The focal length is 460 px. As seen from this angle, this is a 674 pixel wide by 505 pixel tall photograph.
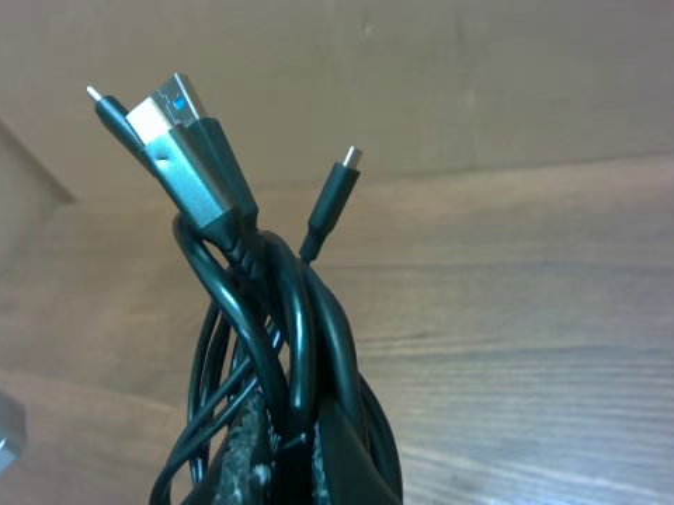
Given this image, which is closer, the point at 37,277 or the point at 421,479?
the point at 421,479

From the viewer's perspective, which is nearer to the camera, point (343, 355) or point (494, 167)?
point (343, 355)

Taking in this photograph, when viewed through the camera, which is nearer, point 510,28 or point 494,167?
point 510,28

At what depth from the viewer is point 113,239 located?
0.82 metres

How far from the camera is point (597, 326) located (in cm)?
45.2

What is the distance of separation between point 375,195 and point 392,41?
0.706ft

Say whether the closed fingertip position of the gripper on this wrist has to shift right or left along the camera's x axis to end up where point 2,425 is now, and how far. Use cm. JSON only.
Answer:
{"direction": "left", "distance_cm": 13.6}

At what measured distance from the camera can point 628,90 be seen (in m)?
0.51

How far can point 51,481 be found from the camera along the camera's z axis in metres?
0.53

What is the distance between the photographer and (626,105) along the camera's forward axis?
0.52 metres

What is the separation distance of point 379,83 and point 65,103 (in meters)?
0.53

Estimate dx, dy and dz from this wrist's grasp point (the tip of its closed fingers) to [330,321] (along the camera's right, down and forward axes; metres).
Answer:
(0.005, -0.020, 0.001)

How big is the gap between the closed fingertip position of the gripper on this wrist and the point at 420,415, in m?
0.39

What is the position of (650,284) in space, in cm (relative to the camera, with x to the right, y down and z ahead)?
(30.6, 3.1, 46.2)

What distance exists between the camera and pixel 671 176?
0.53m

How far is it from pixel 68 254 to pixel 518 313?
31.21 inches

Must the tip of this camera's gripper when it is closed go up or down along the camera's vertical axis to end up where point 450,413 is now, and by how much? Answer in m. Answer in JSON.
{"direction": "down", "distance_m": 0.119}

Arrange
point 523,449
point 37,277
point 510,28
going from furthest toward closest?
1. point 37,277
2. point 510,28
3. point 523,449

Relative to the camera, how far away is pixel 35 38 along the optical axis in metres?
0.63

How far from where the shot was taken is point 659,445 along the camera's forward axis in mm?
378

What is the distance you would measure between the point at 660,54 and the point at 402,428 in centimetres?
45.6

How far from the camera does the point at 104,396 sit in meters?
0.59

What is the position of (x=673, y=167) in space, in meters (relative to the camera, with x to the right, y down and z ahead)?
(0.383, -0.097, 0.540)

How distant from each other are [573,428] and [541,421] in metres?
0.03

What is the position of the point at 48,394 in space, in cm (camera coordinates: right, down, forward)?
(-41.4, 20.5, 62.4)

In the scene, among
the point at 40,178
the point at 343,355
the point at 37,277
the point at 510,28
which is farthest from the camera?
the point at 40,178

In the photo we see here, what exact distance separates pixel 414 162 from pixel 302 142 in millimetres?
165
